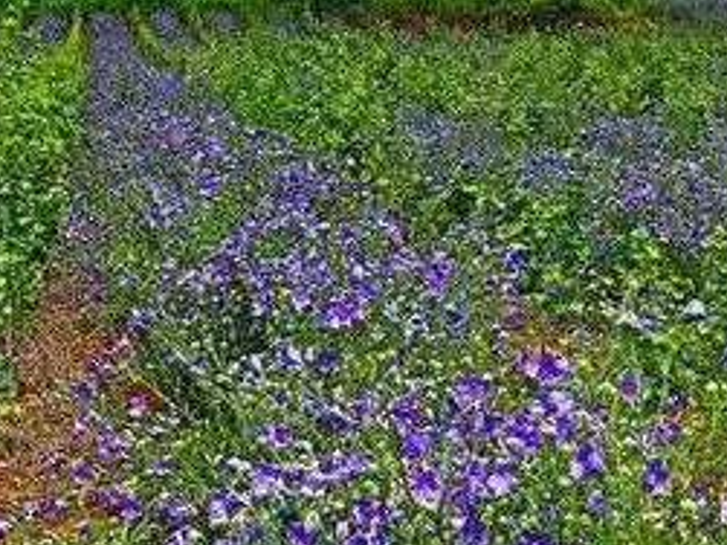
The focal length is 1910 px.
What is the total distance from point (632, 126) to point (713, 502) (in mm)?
8989

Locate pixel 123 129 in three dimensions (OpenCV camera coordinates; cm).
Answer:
(-171, -102, 1363)

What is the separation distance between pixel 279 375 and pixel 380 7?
110 ft

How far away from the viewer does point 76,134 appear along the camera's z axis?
48.4 ft

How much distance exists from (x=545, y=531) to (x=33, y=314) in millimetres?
5789

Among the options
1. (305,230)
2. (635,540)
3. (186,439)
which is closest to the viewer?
(635,540)

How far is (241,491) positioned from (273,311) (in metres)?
2.49

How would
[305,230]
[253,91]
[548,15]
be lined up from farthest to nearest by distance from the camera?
[548,15] > [253,91] > [305,230]

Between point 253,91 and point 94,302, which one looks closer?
point 94,302

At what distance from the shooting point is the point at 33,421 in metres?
7.73

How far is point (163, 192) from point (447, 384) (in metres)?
4.22

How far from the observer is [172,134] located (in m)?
12.6

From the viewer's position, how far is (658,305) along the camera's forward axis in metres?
6.81

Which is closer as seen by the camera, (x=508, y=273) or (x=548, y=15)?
(x=508, y=273)

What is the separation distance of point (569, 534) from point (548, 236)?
581 centimetres

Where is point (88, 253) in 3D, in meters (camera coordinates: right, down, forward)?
(-1.37, -0.09, 9.57)

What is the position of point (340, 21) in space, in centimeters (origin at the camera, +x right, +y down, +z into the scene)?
(-43, -460, 3500)

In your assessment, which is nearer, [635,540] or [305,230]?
[635,540]

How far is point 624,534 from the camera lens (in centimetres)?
380

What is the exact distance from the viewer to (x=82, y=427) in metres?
6.74

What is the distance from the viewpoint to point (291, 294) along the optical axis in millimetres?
6915

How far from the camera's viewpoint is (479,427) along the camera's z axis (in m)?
4.57

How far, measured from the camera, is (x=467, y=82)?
683 inches
